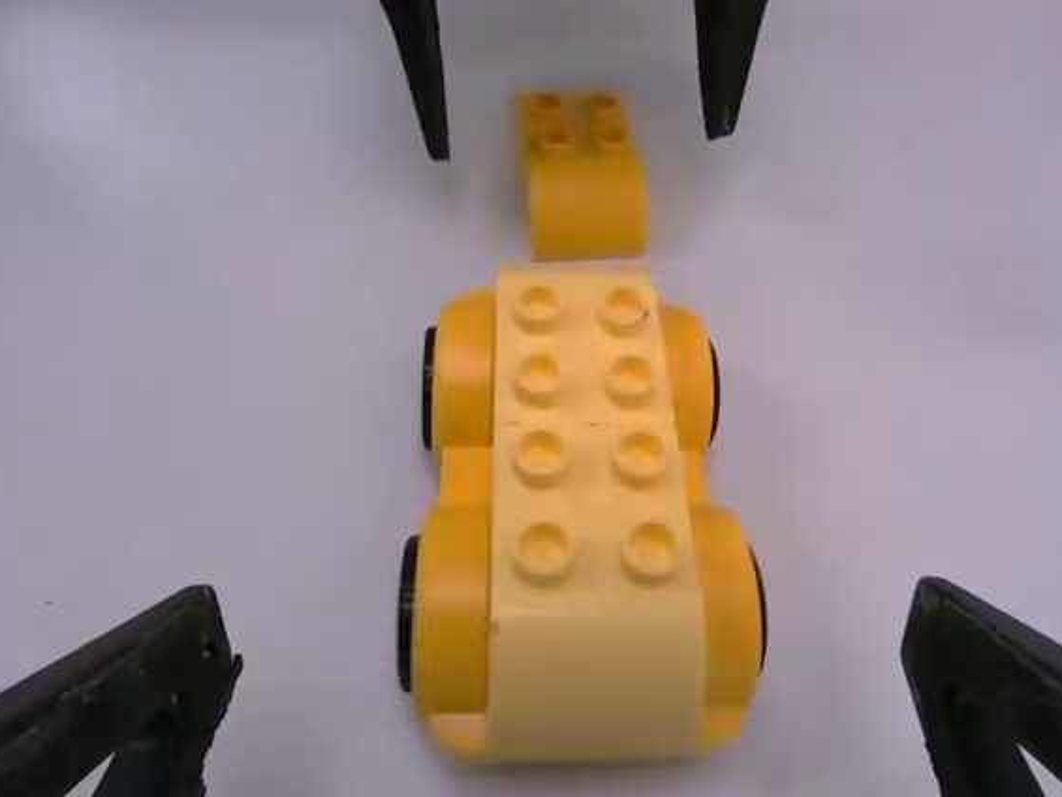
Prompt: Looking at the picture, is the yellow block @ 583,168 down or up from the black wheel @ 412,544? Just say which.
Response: Up

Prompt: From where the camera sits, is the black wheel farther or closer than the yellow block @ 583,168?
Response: Closer

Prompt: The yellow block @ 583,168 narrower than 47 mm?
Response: Yes

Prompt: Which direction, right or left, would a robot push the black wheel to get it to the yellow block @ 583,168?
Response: Right

